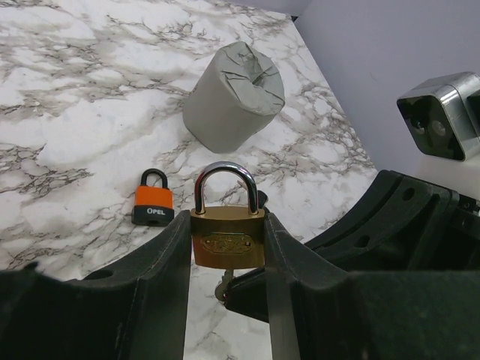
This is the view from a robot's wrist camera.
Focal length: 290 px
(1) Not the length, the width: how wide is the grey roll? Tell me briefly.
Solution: The width of the grey roll is 10.3 cm.
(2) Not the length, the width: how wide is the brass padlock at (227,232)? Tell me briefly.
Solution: The width of the brass padlock at (227,232) is 3.5 cm.
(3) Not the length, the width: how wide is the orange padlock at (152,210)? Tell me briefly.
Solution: The width of the orange padlock at (152,210) is 4.1 cm.
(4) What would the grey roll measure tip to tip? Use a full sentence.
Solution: The estimate for the length of the grey roll is 14.4 cm.
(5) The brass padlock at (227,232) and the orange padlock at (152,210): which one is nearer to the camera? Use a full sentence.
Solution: Of the two, the brass padlock at (227,232) and the orange padlock at (152,210), the one nearest the camera is the brass padlock.
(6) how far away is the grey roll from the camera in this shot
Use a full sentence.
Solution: From the lens, the grey roll is about 34.1 cm away.
